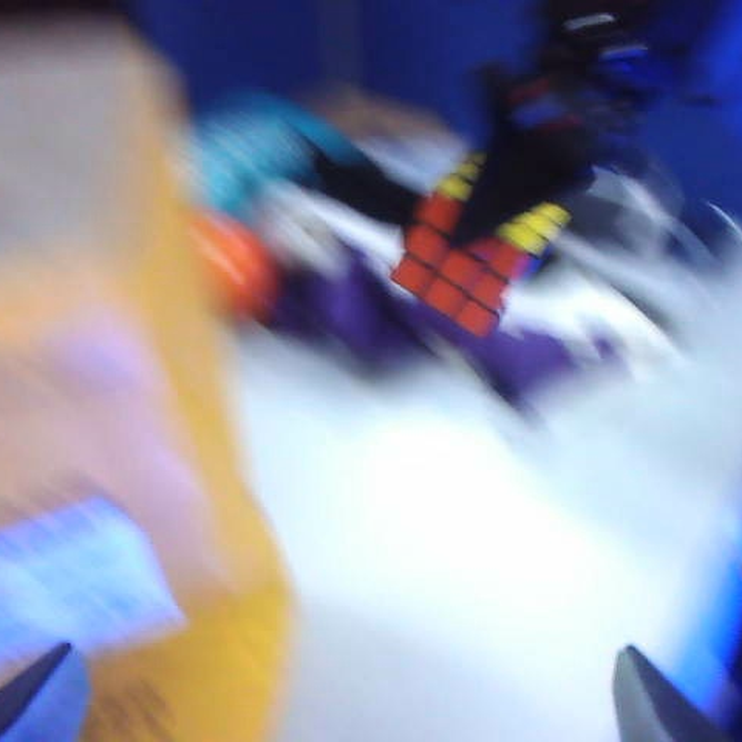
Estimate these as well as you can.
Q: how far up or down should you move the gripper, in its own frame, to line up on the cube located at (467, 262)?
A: 3.1 centimetres down
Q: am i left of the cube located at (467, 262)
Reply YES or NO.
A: YES
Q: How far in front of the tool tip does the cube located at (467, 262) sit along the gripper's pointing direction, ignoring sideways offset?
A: 24.0 centimetres
